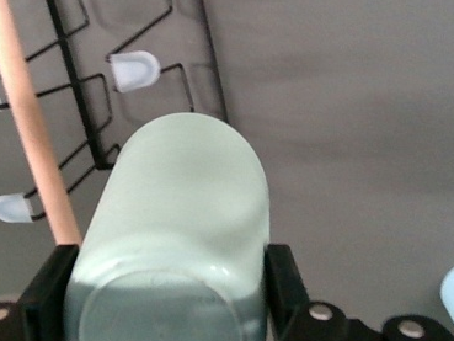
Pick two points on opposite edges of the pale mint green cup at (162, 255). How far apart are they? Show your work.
Physical size ≈ 5.1 cm
Edge pixels: (78, 253), (263, 259)
Size in the image = √((263 - 78)² + (259 - 253)²) = 185 px
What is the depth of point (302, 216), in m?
0.43
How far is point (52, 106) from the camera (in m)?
0.45
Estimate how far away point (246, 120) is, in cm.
41.5
